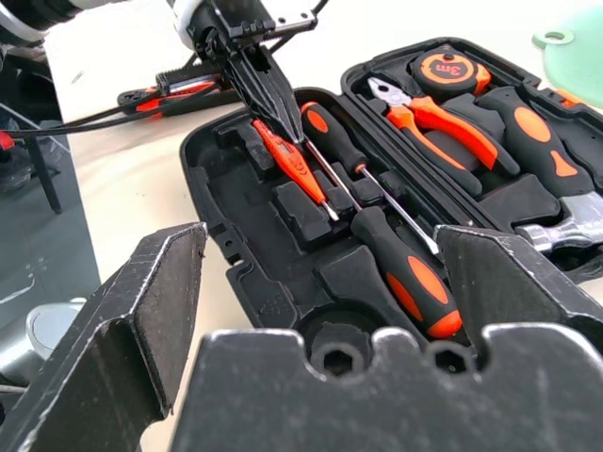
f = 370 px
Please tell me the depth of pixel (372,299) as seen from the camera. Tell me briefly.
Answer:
The estimated depth of pixel (372,299) from the camera is 21.0 cm.
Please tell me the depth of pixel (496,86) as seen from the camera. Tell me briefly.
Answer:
The estimated depth of pixel (496,86) from the camera is 32.3 cm.
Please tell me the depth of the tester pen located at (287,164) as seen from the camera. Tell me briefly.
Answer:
The estimated depth of the tester pen located at (287,164) from the camera is 27.7 cm.
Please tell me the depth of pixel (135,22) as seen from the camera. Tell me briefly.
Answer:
The estimated depth of pixel (135,22) from the camera is 51.1 cm.
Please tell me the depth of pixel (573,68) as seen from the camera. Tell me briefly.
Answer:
The estimated depth of pixel (573,68) from the camera is 36.7 cm.
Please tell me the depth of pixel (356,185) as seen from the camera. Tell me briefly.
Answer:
The estimated depth of pixel (356,185) from the camera is 25.9 cm.
